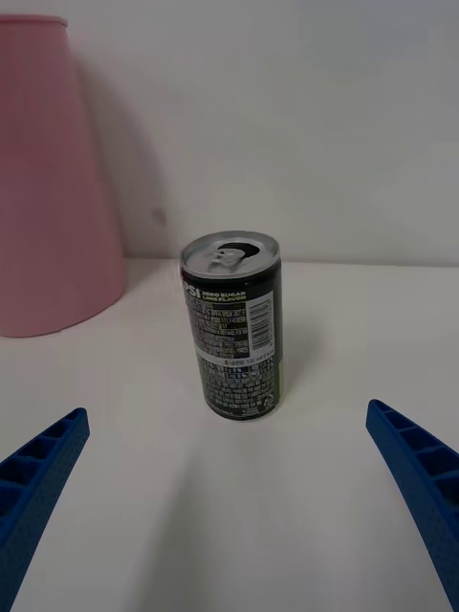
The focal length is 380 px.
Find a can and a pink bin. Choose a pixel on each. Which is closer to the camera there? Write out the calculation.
Can: at (230, 327), depth ~ 19.1 cm
Pink bin: at (52, 177), depth ~ 28.0 cm
Compare the depths: 19.1 < 28.0
Closer: can
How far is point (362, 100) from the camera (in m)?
0.309
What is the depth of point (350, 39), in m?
0.288
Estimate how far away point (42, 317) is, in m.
0.322
